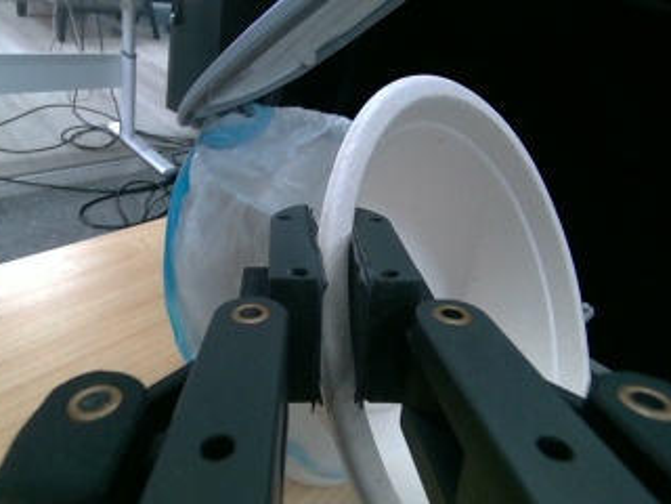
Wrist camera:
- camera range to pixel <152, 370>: 41.6 cm
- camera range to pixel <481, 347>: 7.0 cm
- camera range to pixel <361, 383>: 9.0 cm
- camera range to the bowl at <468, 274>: 21.8 cm
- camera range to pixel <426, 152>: 19.2 cm
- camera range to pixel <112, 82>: 190.3 cm
